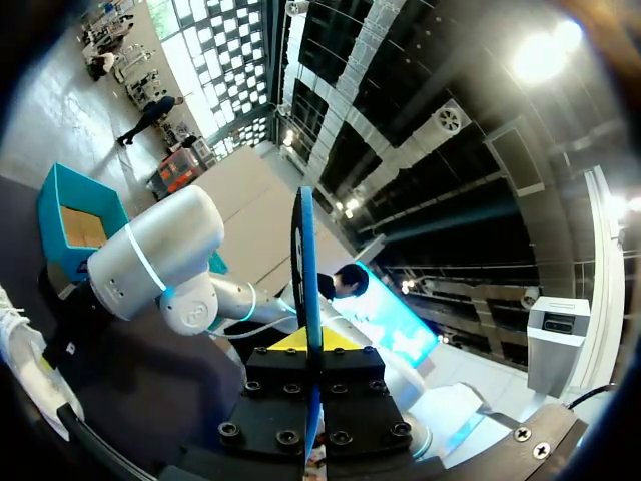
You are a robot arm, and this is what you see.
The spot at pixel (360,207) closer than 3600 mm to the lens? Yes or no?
no

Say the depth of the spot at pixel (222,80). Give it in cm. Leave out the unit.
458.7

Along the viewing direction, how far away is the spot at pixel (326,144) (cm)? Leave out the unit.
612.5

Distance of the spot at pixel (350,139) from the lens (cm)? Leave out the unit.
543.1

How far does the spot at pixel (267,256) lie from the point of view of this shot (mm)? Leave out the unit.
2142

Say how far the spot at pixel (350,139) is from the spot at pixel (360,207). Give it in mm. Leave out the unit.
2473

